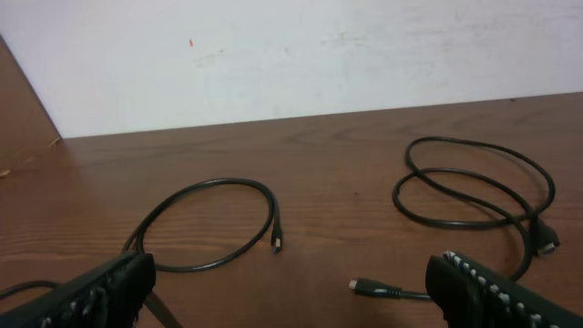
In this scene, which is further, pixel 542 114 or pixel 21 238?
pixel 542 114

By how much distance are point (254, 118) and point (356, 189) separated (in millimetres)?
318

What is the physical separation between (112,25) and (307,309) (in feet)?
1.93

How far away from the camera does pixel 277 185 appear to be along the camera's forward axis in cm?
42.9

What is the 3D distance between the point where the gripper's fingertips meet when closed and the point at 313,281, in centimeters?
21.0

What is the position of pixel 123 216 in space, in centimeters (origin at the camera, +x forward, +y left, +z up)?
(40.6, 23.5, -7.2)

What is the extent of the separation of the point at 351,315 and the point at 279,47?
1.540 ft

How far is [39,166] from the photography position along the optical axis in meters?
0.57

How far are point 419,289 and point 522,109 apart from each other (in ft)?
1.54

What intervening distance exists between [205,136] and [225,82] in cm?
11.5

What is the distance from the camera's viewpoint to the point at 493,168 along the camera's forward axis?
16.02 inches

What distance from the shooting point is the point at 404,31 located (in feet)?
1.76

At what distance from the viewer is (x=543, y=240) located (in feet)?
0.93

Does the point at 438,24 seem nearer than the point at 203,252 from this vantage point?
No

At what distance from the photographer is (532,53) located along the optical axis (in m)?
0.55

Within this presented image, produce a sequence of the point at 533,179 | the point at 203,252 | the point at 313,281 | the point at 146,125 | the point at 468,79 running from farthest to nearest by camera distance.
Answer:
the point at 146,125
the point at 468,79
the point at 533,179
the point at 203,252
the point at 313,281

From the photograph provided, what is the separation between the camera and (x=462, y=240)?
309mm

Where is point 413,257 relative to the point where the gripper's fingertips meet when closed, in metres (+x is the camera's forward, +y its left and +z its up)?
(0.203, -0.122, -0.060)

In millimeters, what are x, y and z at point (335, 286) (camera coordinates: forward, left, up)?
(281, -40, -116)

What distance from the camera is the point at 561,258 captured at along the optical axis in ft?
0.91

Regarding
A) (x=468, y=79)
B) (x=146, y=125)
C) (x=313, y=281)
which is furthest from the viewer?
(x=146, y=125)

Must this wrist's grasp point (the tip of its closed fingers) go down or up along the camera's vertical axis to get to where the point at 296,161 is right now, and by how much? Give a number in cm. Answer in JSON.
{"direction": "up", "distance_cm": 3.8}

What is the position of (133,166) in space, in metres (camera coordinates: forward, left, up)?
(0.525, 0.286, -0.003)

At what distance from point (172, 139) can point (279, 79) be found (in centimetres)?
24.8

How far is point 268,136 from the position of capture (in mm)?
566

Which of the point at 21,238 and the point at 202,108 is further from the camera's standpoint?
the point at 202,108

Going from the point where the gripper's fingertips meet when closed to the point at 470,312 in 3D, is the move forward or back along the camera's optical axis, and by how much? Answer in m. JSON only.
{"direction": "back", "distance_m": 0.020}
